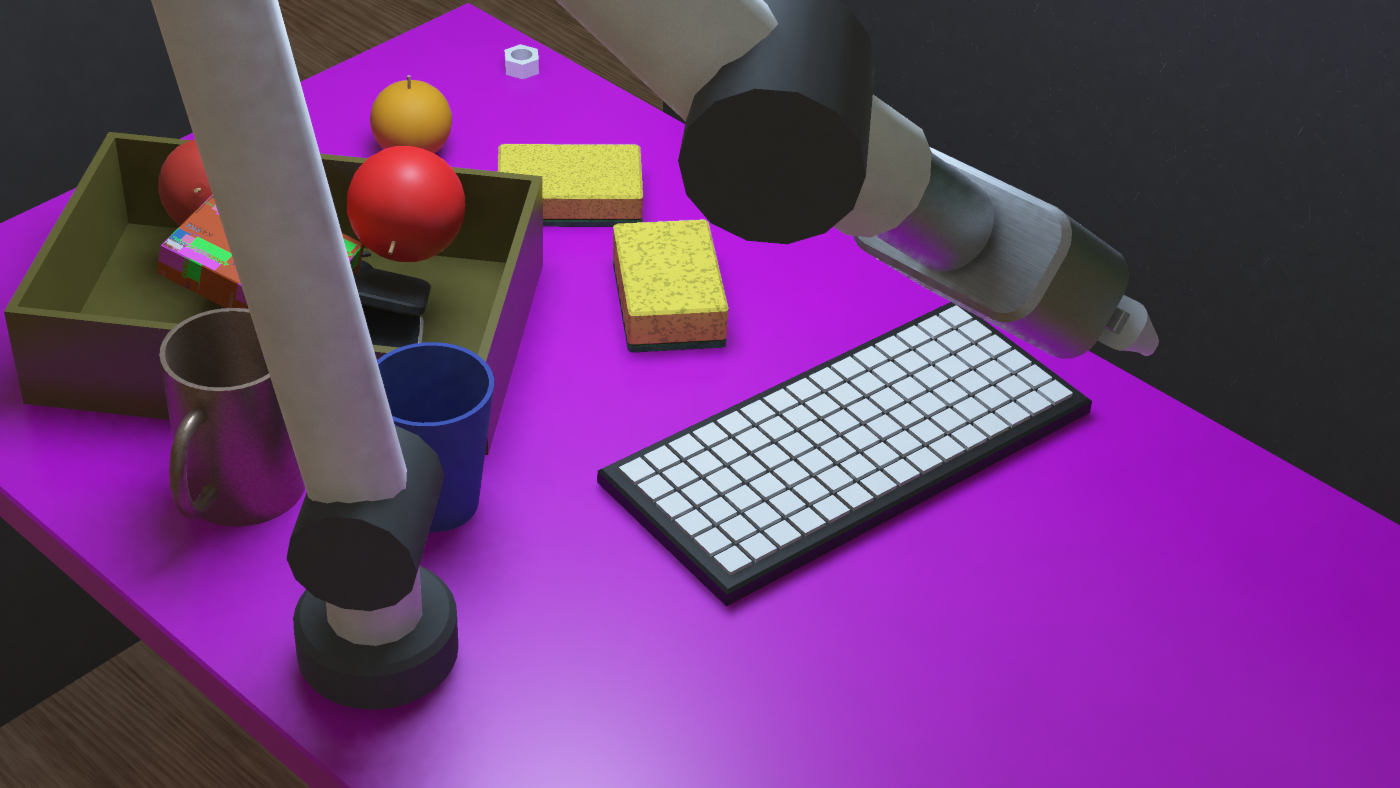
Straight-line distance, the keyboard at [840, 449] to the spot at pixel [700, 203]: 56 centimetres.
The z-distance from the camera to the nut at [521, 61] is 170 centimetres.
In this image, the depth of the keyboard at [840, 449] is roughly 137 centimetres.
